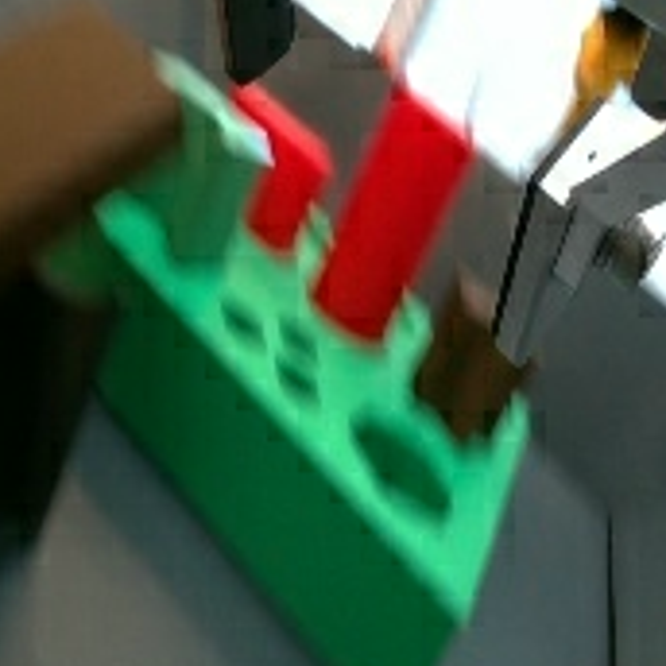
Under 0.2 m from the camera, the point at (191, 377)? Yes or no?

No

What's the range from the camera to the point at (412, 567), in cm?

21 cm from the camera.

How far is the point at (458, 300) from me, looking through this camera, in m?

Its depth is about 0.30 m.

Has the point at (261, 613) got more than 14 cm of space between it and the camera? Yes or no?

Yes

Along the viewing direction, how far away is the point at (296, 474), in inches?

9 in or so.

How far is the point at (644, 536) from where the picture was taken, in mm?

432 mm.

